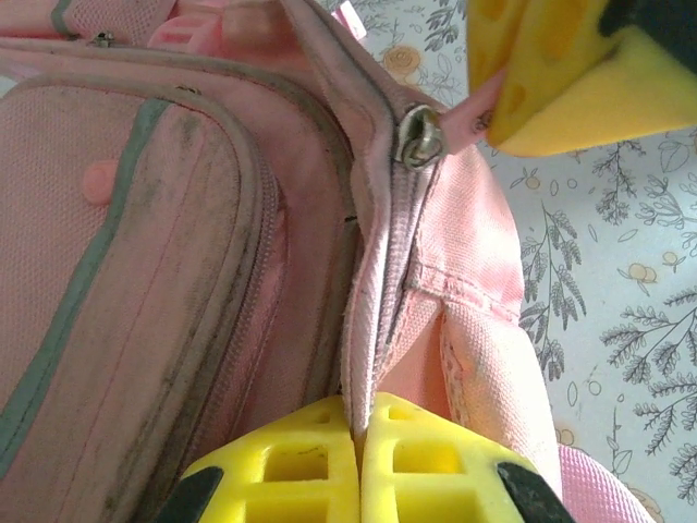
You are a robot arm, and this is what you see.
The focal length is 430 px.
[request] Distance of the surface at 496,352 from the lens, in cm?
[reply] 10 cm
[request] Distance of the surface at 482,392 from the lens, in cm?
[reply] 9 cm
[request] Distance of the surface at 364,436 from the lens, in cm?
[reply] 7 cm
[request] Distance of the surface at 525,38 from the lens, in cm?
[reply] 8 cm
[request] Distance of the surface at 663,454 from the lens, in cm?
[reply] 19 cm
